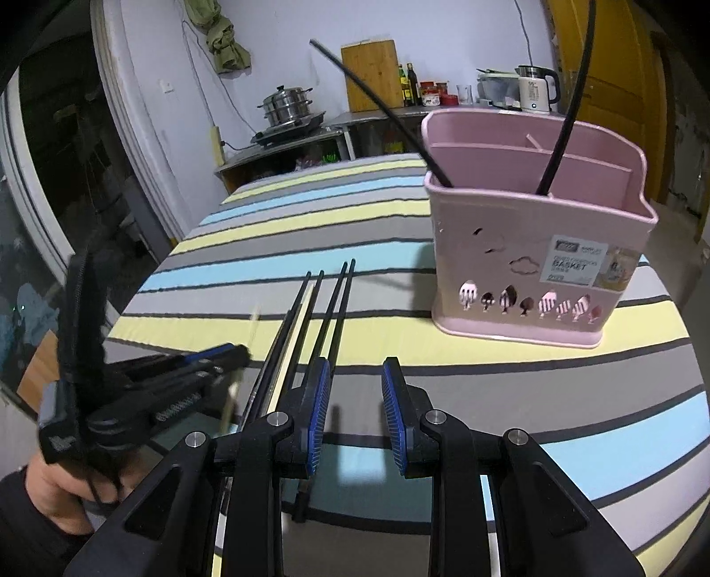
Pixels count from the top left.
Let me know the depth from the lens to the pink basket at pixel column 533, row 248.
approximately 12.1 cm

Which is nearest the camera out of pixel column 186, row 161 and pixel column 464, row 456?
pixel column 464, row 456

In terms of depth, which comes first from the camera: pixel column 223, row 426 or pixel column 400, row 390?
pixel column 400, row 390

